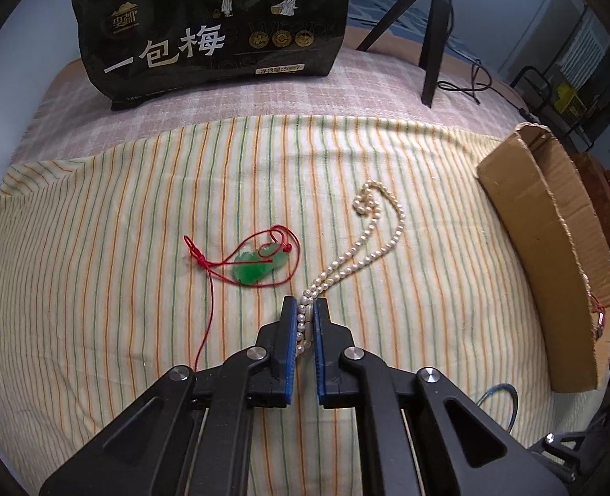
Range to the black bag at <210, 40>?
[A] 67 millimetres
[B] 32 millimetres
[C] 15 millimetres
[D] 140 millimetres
[D] 140 millimetres
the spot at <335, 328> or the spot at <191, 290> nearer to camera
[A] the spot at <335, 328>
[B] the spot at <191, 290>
[A] the spot at <335, 328>
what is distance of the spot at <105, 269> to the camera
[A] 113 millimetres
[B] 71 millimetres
[A] 113 millimetres
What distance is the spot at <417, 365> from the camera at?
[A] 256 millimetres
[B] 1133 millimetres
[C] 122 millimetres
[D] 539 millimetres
[C] 122 millimetres
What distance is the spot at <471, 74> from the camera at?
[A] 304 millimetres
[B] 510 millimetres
[A] 304 millimetres
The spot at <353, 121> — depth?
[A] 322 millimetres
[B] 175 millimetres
[B] 175 millimetres
